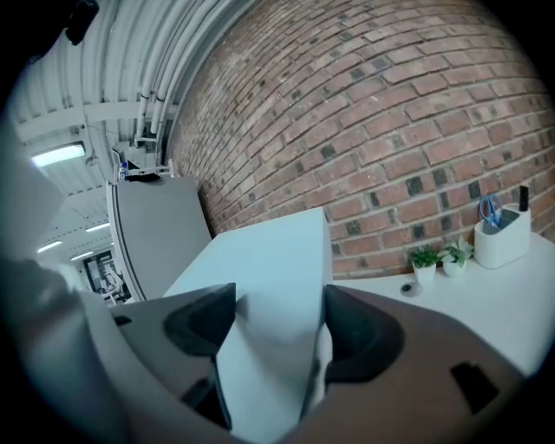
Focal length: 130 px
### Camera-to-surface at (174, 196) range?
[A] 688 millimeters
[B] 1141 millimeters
A

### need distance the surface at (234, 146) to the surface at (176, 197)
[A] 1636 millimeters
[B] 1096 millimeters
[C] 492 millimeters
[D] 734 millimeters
C

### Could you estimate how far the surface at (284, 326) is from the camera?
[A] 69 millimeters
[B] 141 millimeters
A

